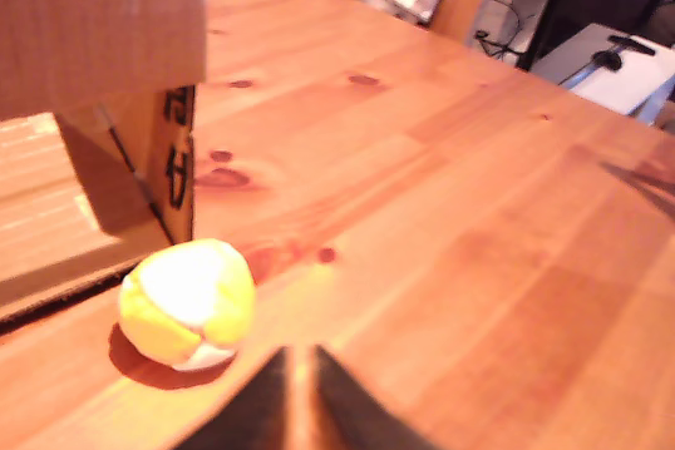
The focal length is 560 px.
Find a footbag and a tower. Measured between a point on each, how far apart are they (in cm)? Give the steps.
Footbag: pixel (187, 303), depth ~ 22.0 cm
Tower: pixel (37, 20), depth ~ 18.0 cm
Offset in the image plane ~ 10.3 cm
Depth offset = 22.0 - 18.0 = 4.0 cm
Total distance = sqrt(offset in the image plane**2 + depth offset**2) = sqrt(10.3**2 + 4.0**2) = 11.0 cm
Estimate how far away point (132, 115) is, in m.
0.288
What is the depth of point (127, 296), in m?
0.227
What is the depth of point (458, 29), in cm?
61.2
